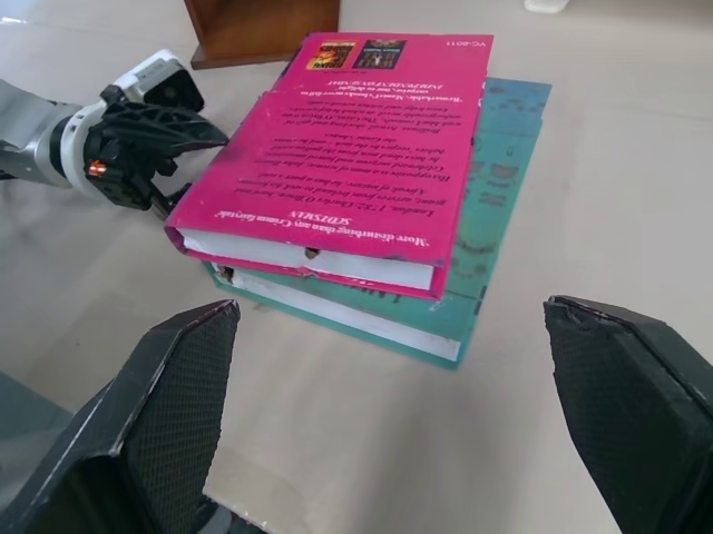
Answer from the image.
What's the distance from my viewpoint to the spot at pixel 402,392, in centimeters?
23.4 centimeters
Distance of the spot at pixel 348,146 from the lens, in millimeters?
263 millimeters
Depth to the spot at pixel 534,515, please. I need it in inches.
7.5 inches
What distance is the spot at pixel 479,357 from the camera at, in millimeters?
237 millimeters
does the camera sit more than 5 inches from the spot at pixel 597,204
yep
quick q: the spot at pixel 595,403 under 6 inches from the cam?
yep
